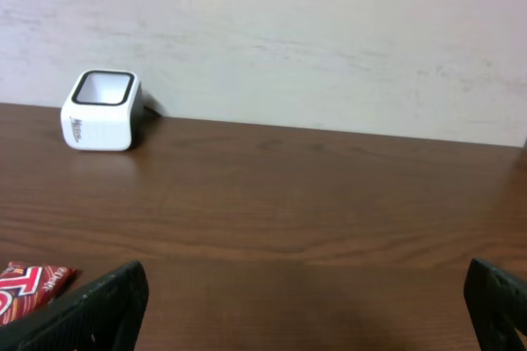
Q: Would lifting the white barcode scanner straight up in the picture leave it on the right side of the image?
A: no
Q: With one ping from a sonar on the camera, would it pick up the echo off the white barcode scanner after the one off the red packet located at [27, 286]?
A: yes
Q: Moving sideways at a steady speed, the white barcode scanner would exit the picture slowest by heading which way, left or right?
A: right
